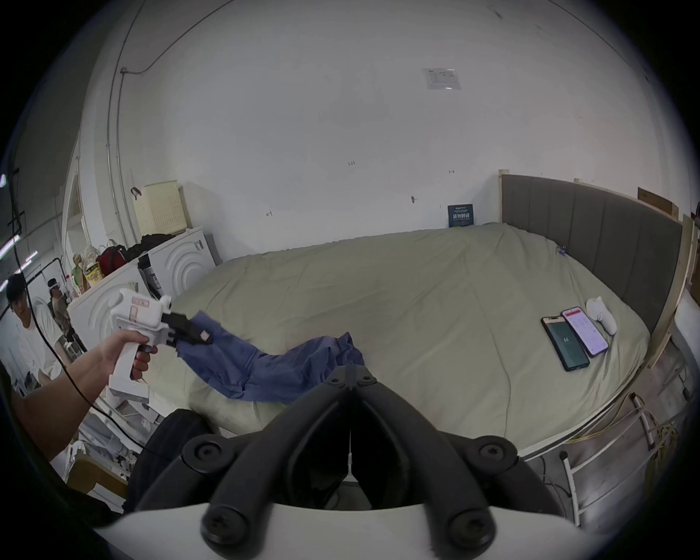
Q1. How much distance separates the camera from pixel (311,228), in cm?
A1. Around 136.5 centimeters.

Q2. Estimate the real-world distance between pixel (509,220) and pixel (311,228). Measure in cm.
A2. It's about 125.9 centimeters.

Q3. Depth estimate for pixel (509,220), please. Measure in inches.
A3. Estimated at 37.1 inches.

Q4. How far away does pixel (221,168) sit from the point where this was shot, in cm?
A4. Pixel (221,168) sits about 123.2 centimeters away.

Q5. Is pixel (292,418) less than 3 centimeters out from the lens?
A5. no

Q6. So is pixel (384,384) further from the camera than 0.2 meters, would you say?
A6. yes

